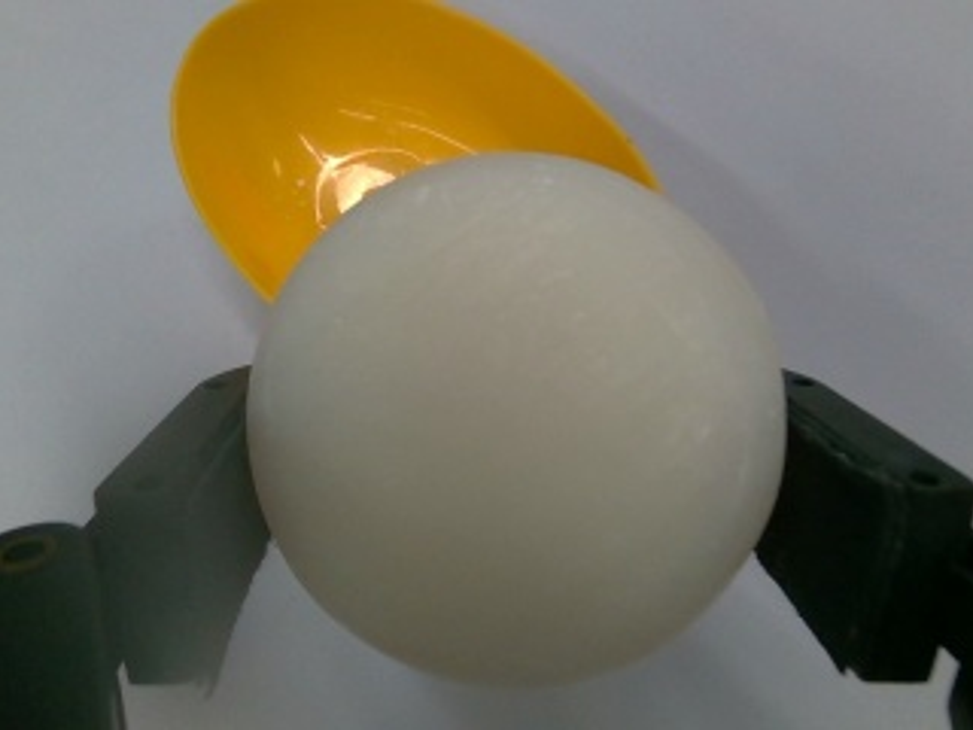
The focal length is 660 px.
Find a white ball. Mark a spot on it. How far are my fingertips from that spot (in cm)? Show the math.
Where the fingertips would meet: at (495, 403), depth ≈ 11.2 cm
White ball: at (518, 396), depth ≈ 6.8 cm
Ahead = object depth - fingertip depth = 6.8 - 11.2 = -4.4 cm
Right of the fingertips ≈ -0.1 cm
Down from the fingertips ≈ -0.3 cm
Total distance = sqrt(ahead^2 + right^2 + down^2) = sqrt((-4.4)^2 + (-0.1)^2 + (-0.3)^2) = 4.4 cm
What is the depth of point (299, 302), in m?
0.075
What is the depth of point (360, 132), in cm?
17.6
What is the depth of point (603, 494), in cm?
6.8
